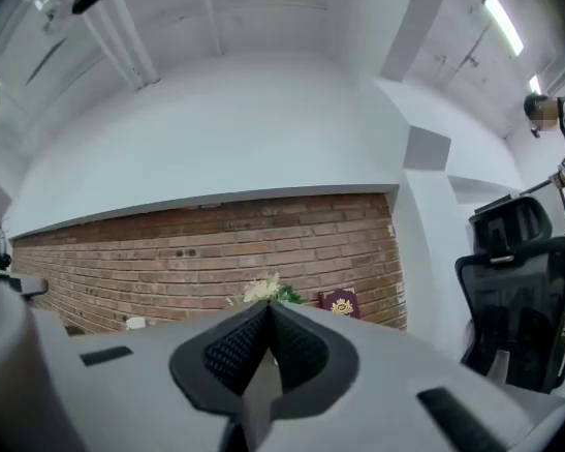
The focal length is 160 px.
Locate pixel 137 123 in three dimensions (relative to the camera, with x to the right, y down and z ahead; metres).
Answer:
(-1.005, -0.730, 0.703)

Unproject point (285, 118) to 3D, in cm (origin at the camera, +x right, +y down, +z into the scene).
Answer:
(2.7, -59.2, 75.8)

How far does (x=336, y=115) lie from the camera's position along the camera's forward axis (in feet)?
2.613

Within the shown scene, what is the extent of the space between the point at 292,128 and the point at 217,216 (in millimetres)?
601

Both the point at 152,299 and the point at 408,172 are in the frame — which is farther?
the point at 408,172

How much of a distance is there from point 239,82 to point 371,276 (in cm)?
149.4

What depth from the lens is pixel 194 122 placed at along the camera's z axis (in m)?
0.716

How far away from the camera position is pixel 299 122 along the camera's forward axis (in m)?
0.755

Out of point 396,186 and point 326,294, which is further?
point 396,186

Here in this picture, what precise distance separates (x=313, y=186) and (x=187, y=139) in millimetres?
708

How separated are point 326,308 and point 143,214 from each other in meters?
1.071

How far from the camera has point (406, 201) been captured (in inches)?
26.75

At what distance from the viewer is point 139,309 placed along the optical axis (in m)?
0.558

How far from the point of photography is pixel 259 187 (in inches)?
25.11

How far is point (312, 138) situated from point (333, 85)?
0.659 meters

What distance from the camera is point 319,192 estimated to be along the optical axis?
0.728m

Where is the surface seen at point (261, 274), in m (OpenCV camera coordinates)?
(-0.090, 0.218, 0.676)

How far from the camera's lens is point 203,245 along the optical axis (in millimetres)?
687

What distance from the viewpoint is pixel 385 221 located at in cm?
79.5

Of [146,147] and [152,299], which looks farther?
[146,147]

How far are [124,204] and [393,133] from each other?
4.743ft
